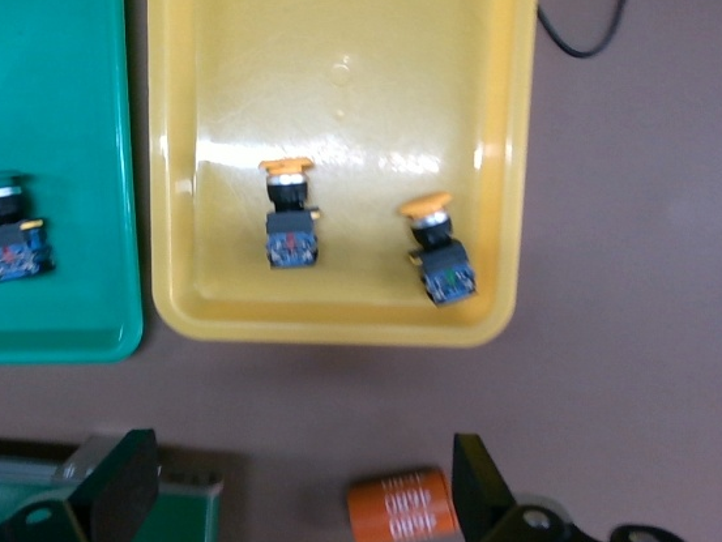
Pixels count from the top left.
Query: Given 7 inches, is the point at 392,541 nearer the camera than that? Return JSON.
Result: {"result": false}
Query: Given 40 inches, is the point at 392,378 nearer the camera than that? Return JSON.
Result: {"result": true}
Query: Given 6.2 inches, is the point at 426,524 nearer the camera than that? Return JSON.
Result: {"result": false}
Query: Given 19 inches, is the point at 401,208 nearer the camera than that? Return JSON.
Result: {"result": true}
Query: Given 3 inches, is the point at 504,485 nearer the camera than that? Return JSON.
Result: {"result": false}
